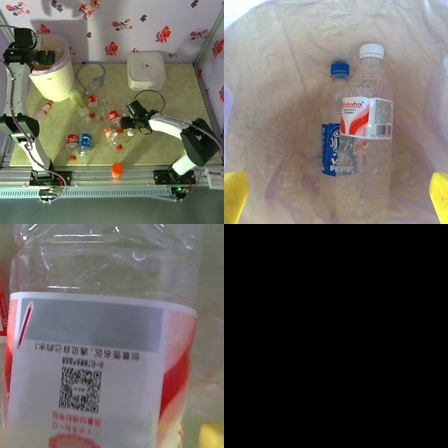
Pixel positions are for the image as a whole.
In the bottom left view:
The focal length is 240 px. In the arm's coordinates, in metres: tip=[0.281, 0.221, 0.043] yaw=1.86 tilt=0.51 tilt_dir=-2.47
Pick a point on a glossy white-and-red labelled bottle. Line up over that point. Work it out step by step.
Glossy white-and-red labelled bottle: pixel (97, 391)
Going straight down, the gripper lands at: (103, 436)
Offset right in the picture ≈ 0.004 m
Offset up in the picture ≈ 0.022 m
Picture right, in the arm's axes = (cos(yaw), sin(yaw)) = (cos(1.86), sin(1.86)) = (-0.285, 0.958)
Picture up, in the arm's axes = (-sin(yaw), cos(yaw)) = (-0.958, -0.285)
Move = offset right · picture right + offset up · picture up = 0.004 · (-0.285, 0.958) + 0.022 · (-0.958, -0.285) = (-0.022, -0.002) m
Goal = tip + move = (0.281, 0.221) + (-0.022, -0.002) = (0.259, 0.219) m
Distance to move = √((-0.022)² + (-0.002)²) = 0.022 m
Lined up before the move (within 0.02 m)? 0.022 ≥ 0.02, so no
